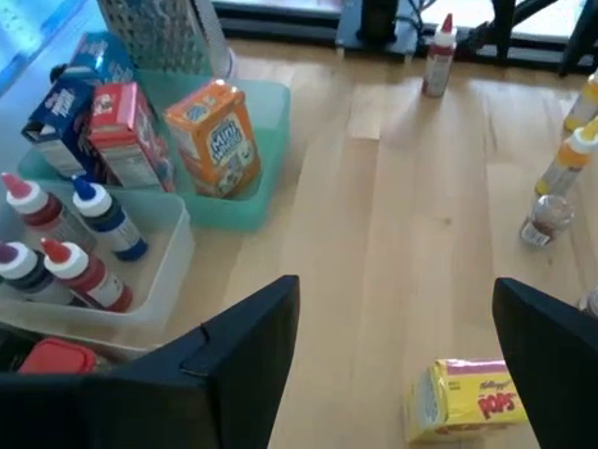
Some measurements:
Horizontally, the yellow box at (462,399) falls on this side of the gripper in the photo: right
best vertical move in the frame to get away from the yellow box at (462,399): up
To line up with the gripper, the green tray at (238,213) should be shifted sideways, as seen in the image, to the right.
The horizontal direction the red box at (123,136) must move in the image to reach the yellow box at (462,399) is right.
